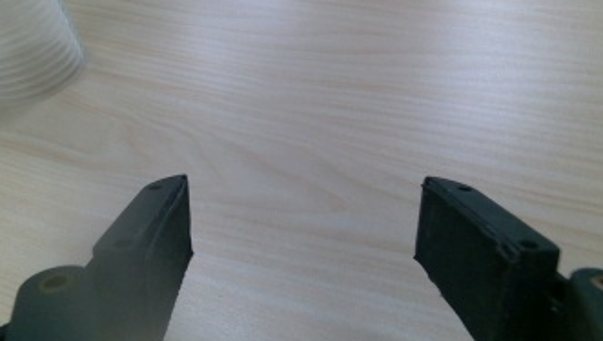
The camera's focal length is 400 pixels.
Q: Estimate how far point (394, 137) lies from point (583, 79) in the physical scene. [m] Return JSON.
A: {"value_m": 0.114}
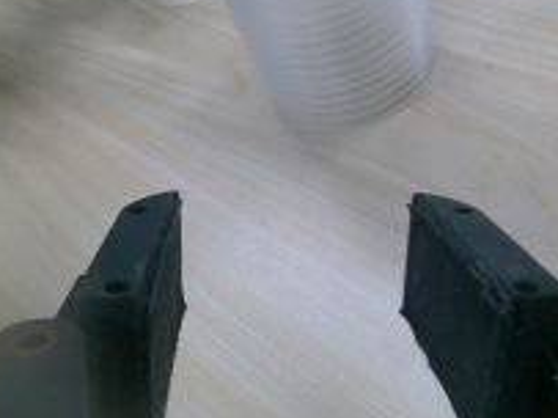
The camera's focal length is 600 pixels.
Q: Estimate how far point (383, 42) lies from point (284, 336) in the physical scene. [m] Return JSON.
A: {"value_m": 0.105}
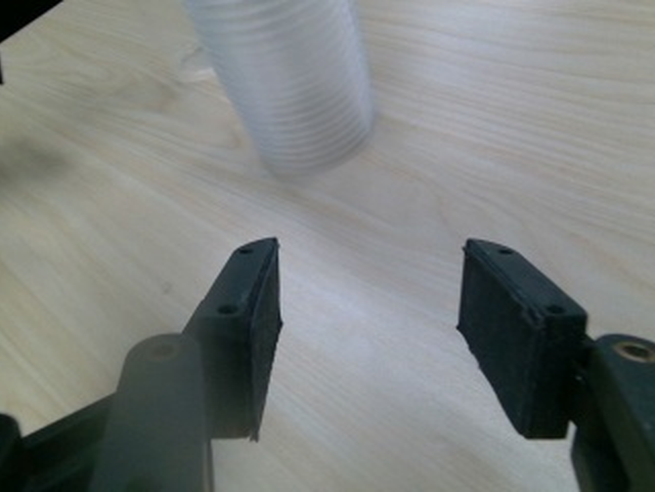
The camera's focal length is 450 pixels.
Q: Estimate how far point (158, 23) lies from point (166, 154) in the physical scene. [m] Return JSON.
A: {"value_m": 0.182}
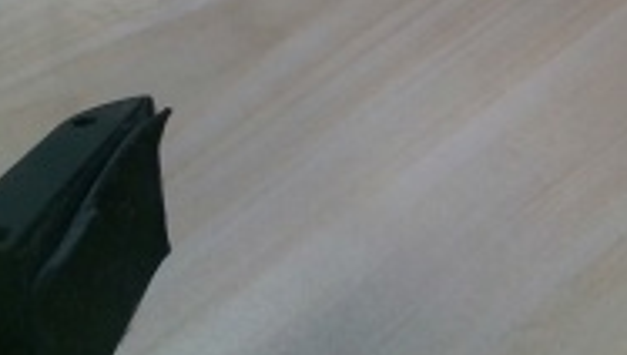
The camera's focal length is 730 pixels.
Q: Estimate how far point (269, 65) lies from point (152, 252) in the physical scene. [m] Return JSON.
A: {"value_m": 0.095}
